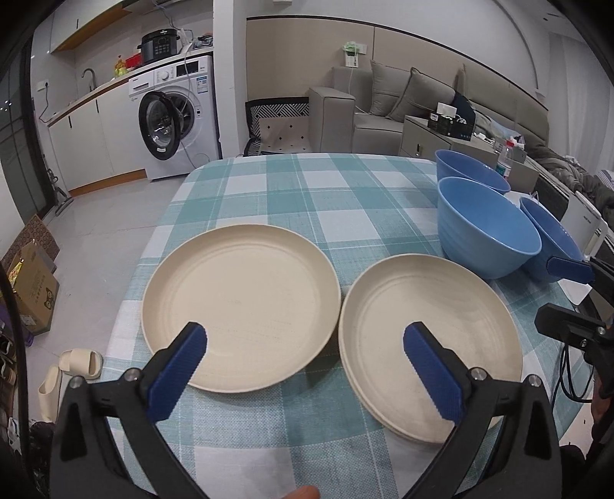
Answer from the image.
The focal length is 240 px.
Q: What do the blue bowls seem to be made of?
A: Probably plastic
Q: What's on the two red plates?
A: The plates are cream, and they're empty.
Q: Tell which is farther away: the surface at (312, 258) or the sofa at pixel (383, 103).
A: the sofa at pixel (383, 103)
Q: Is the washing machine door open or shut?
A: The washing machine door is open.
